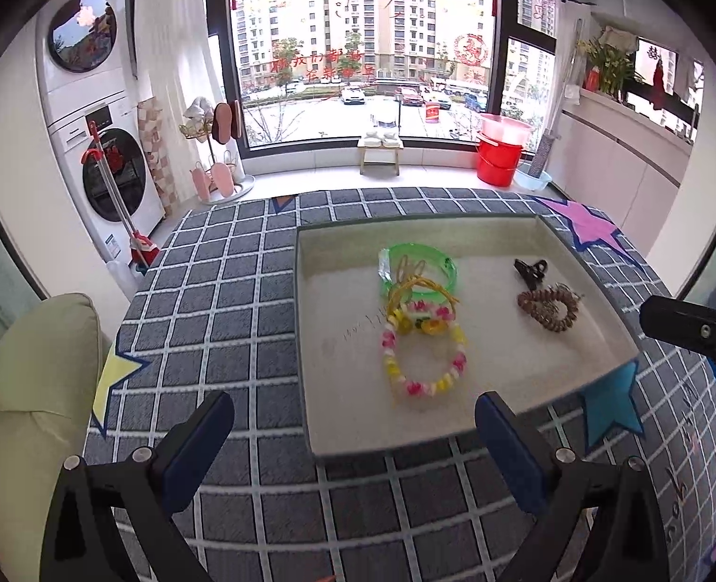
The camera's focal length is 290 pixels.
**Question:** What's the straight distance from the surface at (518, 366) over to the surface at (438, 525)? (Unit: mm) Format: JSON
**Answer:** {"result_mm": 133}

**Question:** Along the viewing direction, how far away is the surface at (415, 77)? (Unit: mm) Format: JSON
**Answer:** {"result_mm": 1520}

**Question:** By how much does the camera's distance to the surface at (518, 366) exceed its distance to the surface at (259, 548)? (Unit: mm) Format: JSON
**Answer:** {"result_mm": 85}

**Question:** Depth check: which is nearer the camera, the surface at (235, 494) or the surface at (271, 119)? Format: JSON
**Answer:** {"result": "surface at (235, 494)"}

